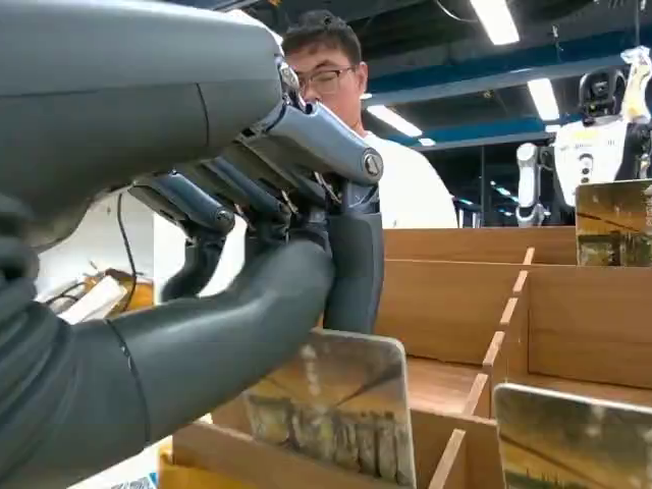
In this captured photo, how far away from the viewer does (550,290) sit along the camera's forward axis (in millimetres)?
196

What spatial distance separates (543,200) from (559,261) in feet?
6.375

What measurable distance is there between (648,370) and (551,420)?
0.139 m

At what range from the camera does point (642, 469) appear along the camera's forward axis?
0.239 feet

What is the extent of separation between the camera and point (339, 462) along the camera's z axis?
0.387 feet

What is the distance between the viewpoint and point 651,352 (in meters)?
0.177

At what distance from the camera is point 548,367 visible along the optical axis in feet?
0.659

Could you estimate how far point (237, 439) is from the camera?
0.138 meters

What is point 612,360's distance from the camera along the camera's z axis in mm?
186

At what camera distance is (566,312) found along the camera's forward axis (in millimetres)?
194

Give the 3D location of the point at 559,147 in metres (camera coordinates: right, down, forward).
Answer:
(0.939, -0.391, 1.744)

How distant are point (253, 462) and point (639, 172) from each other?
1.933m

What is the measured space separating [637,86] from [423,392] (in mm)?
1909

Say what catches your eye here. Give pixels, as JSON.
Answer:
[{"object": "card", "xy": [334, 411]}]

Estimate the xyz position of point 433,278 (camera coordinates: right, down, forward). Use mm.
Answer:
(55, 17, 224)
